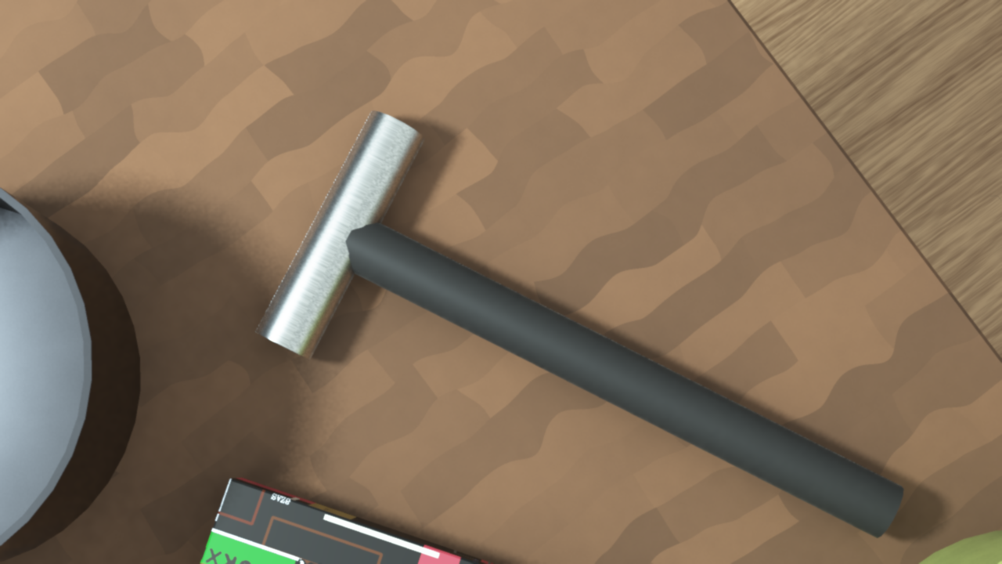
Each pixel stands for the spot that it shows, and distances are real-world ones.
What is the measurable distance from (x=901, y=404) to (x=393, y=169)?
248mm

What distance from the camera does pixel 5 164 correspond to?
27.90 inches

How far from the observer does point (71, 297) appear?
0.698 metres

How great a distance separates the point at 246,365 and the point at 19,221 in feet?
0.394

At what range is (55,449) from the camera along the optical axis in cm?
69.0

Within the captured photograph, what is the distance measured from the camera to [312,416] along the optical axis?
69.6cm

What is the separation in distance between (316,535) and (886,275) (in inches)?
10.89

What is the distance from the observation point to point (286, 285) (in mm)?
680

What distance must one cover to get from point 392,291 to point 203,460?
0.369ft

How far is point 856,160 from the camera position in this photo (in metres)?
1.599

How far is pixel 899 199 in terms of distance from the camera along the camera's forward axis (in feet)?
5.232

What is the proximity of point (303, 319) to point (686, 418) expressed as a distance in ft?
0.556

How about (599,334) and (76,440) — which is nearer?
(76,440)

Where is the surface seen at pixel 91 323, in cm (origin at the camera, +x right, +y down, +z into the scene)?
(-15.9, 1.6, 61.1)

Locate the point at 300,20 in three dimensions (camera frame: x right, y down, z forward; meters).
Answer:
(-0.092, -0.119, 0.716)

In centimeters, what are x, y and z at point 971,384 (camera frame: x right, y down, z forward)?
(20.9, 4.5, 69.9)

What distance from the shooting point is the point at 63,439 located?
2.267 feet

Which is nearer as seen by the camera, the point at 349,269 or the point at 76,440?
the point at 76,440

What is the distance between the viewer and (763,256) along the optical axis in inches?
27.76

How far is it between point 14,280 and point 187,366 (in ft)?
0.282
